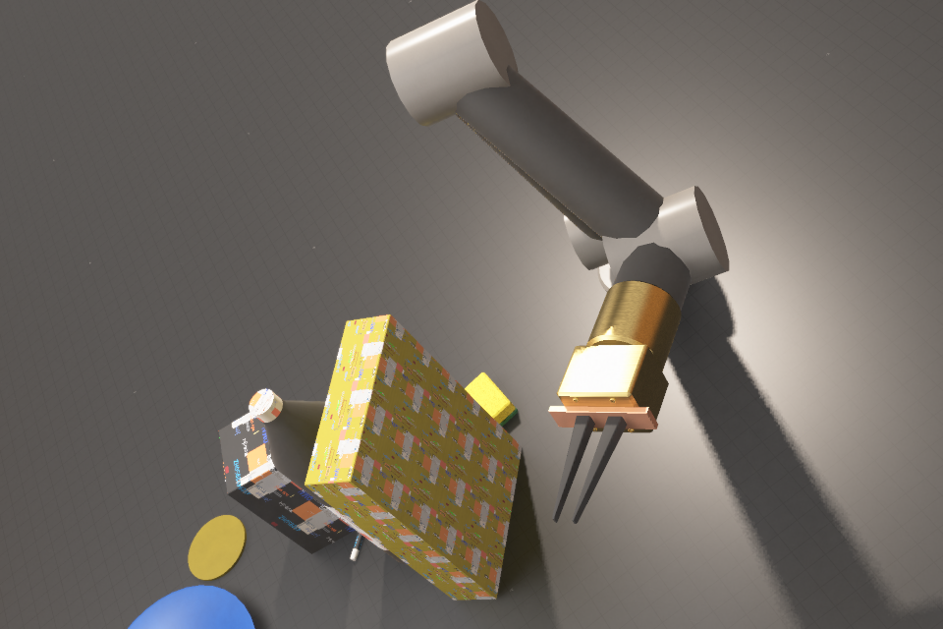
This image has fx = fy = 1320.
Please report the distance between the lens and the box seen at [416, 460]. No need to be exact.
Approximately 1.3 metres
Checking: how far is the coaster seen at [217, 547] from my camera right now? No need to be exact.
Approximately 1.7 metres
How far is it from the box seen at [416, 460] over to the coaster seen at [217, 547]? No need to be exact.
Approximately 0.5 metres
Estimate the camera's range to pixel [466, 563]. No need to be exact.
Approximately 1.4 metres
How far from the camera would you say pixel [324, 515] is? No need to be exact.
Approximately 1.6 metres
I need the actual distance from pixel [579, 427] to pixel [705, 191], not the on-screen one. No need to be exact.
Approximately 0.6 metres
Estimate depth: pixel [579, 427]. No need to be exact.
Approximately 1.1 metres
